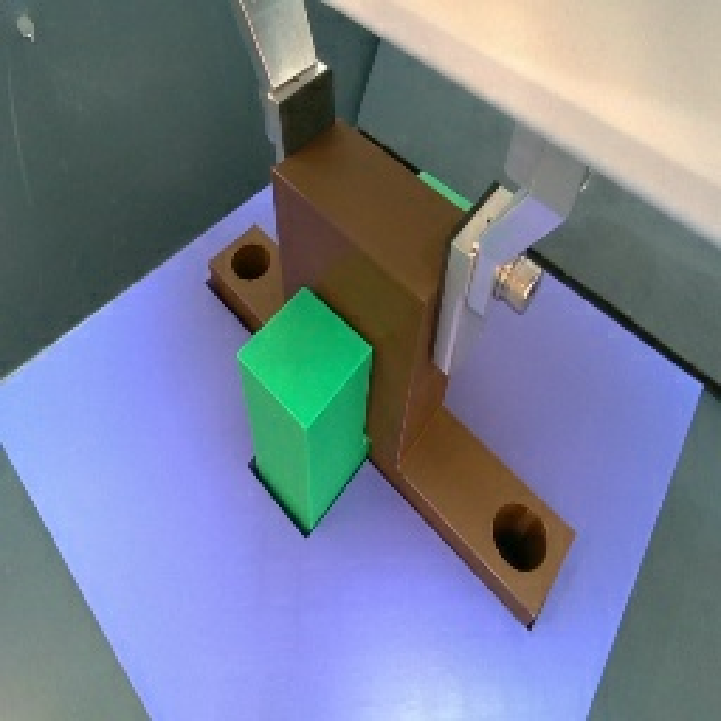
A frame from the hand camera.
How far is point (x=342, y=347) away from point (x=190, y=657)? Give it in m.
0.090
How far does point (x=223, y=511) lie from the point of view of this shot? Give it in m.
0.165
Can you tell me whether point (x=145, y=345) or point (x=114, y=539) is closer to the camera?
point (x=114, y=539)
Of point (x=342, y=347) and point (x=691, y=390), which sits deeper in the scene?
point (x=691, y=390)
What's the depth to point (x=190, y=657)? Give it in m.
0.141
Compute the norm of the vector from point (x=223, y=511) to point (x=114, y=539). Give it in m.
0.039
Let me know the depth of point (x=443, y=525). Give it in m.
0.162
